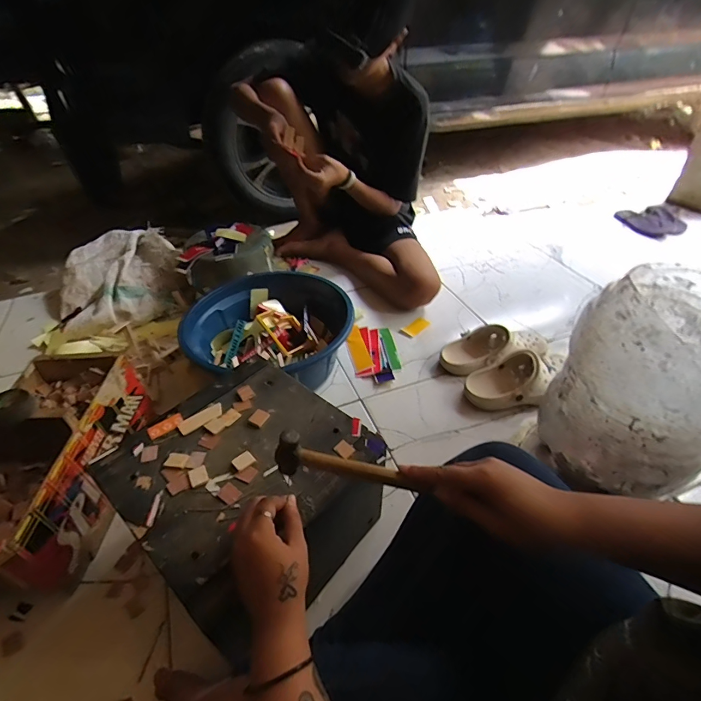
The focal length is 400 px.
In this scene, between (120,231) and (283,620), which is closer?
(283,620)

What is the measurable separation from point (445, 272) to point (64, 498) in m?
1.047

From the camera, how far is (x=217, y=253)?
1047 mm

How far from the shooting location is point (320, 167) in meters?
1.013

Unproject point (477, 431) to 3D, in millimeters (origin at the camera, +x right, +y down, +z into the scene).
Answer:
(250, 160, 796)

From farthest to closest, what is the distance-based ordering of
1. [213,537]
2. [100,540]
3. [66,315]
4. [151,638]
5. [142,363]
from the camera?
[66,315] > [142,363] > [100,540] > [151,638] > [213,537]

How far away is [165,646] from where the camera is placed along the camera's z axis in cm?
52.6

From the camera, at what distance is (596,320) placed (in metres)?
0.576

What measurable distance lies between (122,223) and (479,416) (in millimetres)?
1966

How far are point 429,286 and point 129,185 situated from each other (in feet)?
5.340

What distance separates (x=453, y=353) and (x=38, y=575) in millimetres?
804

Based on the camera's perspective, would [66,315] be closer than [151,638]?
No

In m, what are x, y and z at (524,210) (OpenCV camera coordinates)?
(0.715, -0.574, 1.652)

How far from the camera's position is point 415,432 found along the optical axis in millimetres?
791

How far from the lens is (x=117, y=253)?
3.891 ft

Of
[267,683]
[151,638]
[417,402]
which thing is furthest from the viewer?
[417,402]

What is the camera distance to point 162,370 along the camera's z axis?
3.047 feet

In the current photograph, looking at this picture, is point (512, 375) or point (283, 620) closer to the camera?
point (283, 620)

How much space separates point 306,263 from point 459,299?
500 mm

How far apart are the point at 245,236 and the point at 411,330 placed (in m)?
0.513

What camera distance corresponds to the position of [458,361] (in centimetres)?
91.3

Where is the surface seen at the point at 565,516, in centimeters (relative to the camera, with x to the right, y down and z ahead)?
(18.7, 14.4, 35.0)

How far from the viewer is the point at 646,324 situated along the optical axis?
1.667 ft
